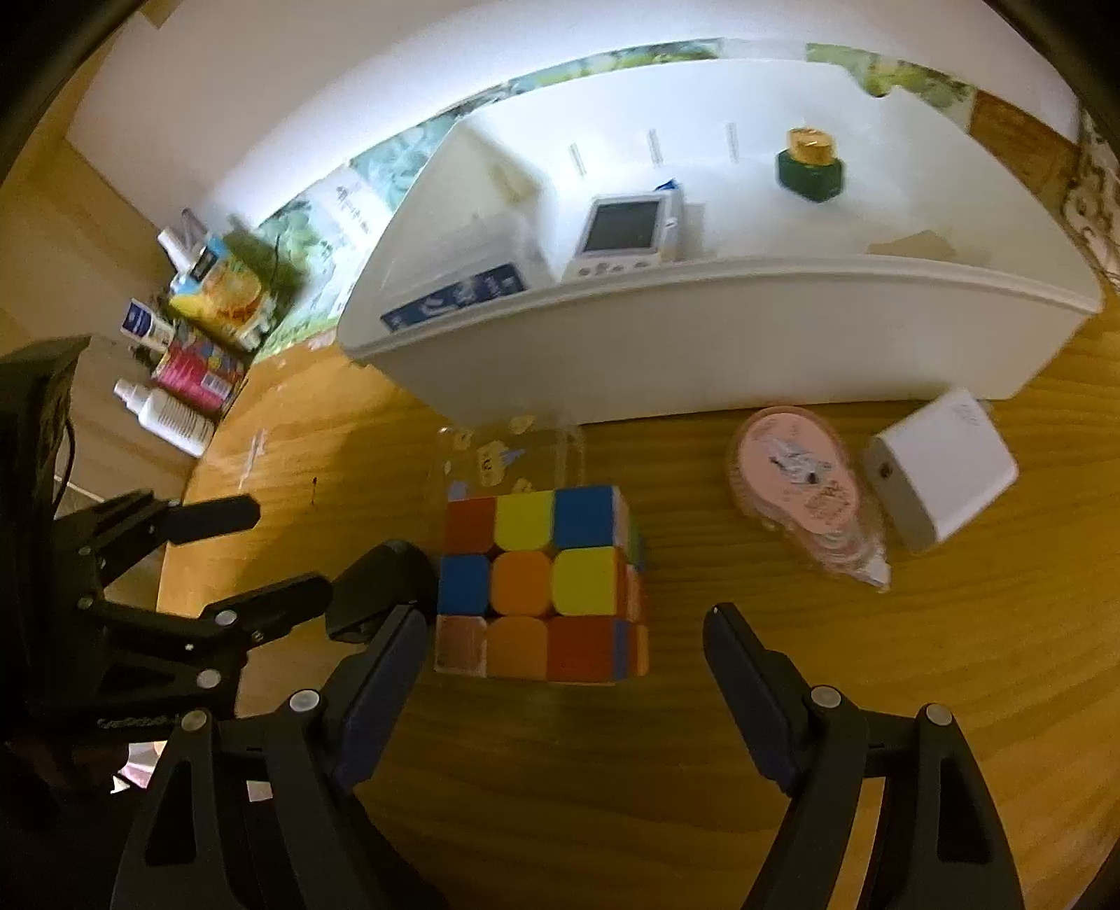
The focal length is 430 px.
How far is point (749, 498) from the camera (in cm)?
14.4
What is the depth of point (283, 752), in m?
0.054
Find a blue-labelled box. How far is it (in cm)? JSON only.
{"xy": [456, 295], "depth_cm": 12.7}
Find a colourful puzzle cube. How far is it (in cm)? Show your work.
Location: (540, 585)
Edge pixels: (542, 492), (542, 679)
Size in pixels = 679 − 492 = 187 px
Physical size ≈ 5.2 cm
Depth = focal length × physical size ÷ size in pixels = 430 × 5.2 ÷ 187 = 12.0 cm
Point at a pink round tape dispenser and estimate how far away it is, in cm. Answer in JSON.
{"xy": [799, 477], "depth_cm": 13.7}
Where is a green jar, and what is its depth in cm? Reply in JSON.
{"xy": [809, 165], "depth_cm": 17.7}
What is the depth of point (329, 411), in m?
0.268
